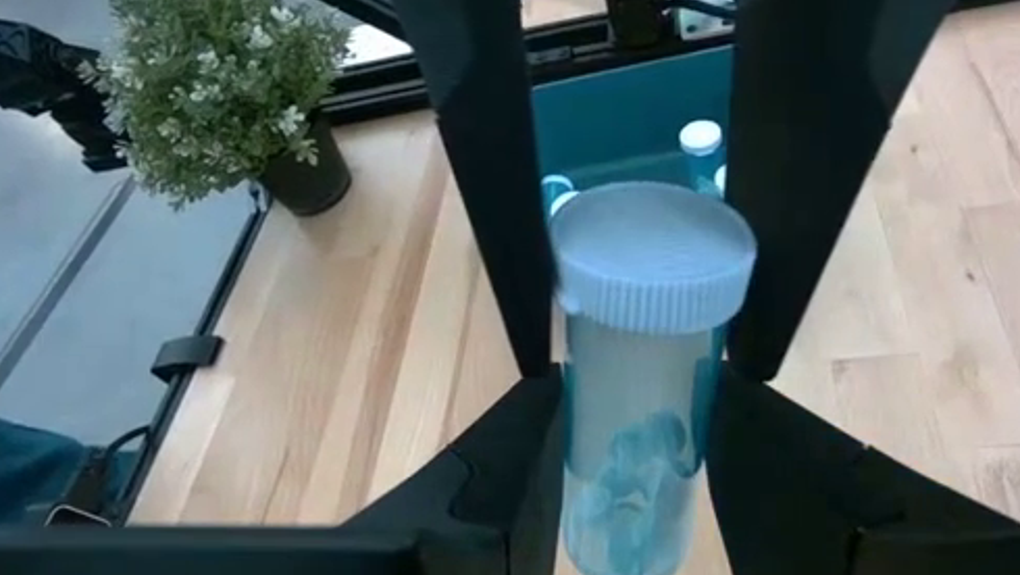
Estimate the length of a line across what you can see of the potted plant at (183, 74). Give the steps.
Actual size ~ 16.5 cm
Endpoints: (86, 70), (327, 82)
Apparent size = sqrt((327 - 86)**2 + (82 - 70)**2) = 241 px
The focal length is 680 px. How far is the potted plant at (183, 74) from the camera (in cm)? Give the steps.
Distance = focal length * actual size / apparent size = 680 * 16.5 / 241 = 46.6 cm
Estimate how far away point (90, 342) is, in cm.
189.2
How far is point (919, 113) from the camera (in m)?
0.481
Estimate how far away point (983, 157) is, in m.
0.442
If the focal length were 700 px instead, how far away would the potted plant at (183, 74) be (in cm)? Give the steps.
Distance = focal length * actual size / apparent size = 700 * 16.5 / 241 = 47.9 cm
